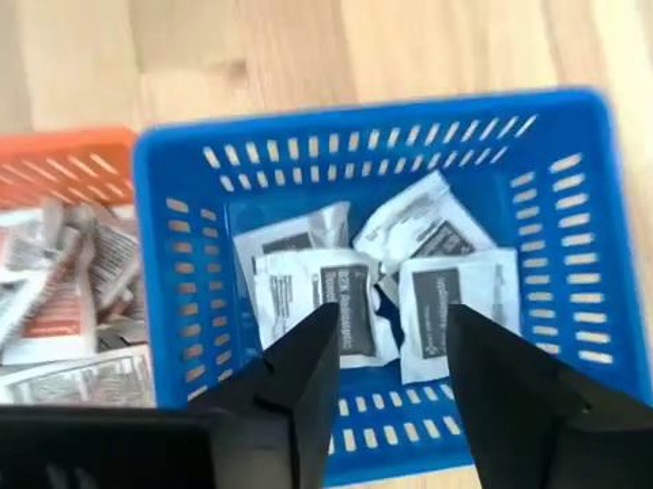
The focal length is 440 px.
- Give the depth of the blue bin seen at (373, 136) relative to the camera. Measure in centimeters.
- Roughly 14.7 cm
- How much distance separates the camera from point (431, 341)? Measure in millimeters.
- Roughly 176 mm
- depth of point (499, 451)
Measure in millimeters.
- Roughly 72 mm
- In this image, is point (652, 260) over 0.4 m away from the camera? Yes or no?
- No
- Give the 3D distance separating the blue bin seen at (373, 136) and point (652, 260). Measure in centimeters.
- Roughly 14.9 cm
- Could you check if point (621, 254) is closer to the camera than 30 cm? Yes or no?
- Yes
